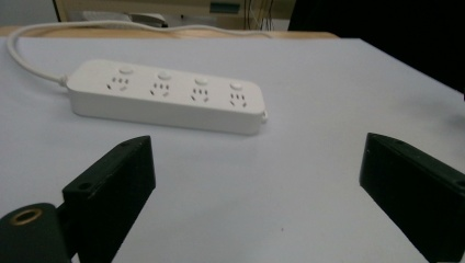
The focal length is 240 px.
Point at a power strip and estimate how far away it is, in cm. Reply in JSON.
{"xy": [123, 91], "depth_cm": 23.6}
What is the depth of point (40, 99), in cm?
24.8
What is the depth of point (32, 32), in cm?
37.6
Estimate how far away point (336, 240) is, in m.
0.194
